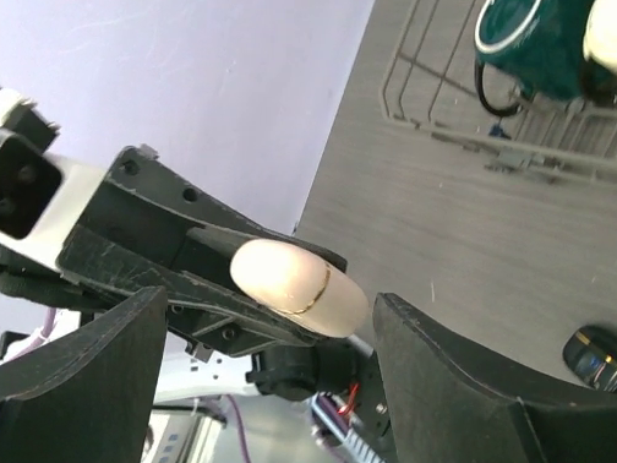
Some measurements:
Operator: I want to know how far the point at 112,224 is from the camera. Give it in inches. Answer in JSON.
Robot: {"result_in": 9}
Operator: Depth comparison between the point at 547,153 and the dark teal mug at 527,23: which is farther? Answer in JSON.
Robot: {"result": "dark teal mug at 527,23"}
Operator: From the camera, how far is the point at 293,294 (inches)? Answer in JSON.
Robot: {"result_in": 6}
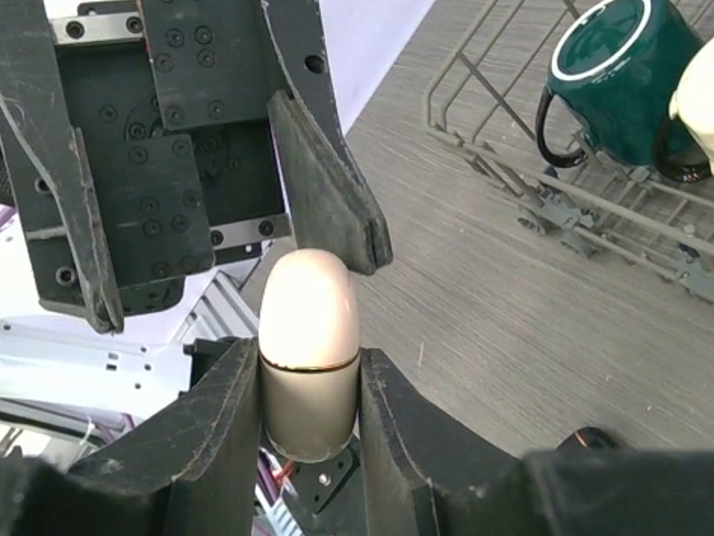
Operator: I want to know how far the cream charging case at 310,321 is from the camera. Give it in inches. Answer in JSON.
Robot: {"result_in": 5}
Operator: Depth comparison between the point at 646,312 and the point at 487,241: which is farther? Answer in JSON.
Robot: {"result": "point at 487,241"}
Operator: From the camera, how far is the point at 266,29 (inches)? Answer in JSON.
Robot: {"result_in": 8}
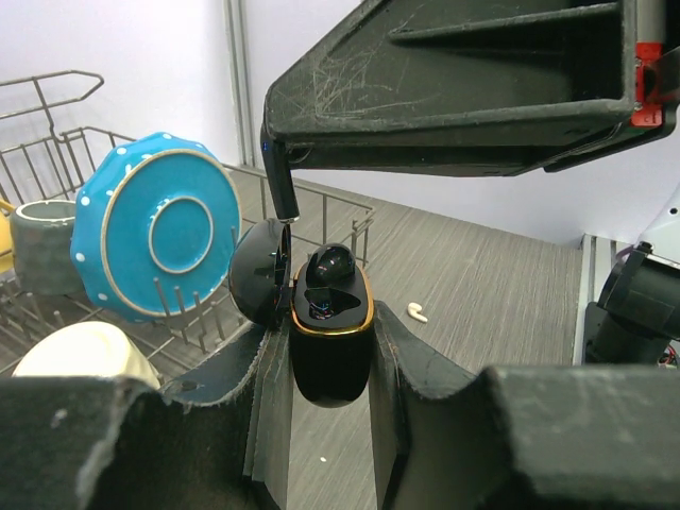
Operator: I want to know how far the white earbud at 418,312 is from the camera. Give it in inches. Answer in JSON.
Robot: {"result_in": 21}
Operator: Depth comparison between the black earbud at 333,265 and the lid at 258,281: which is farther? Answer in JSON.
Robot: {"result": "black earbud"}
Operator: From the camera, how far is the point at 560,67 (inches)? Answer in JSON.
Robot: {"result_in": 4}
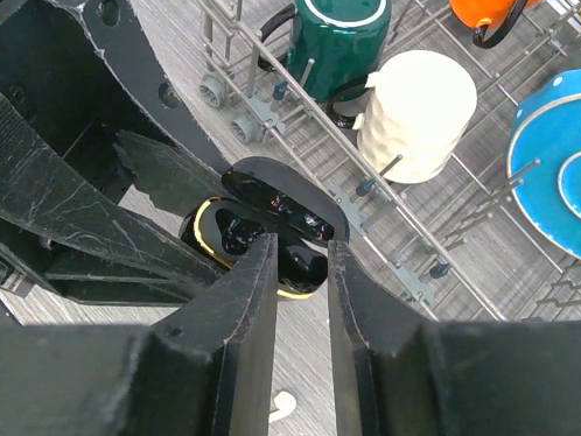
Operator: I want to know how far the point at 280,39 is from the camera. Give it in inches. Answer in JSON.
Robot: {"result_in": 19}
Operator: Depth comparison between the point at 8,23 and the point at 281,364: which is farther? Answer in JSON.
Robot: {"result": "point at 281,364"}
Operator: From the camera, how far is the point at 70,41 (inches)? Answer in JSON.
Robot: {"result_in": 5}
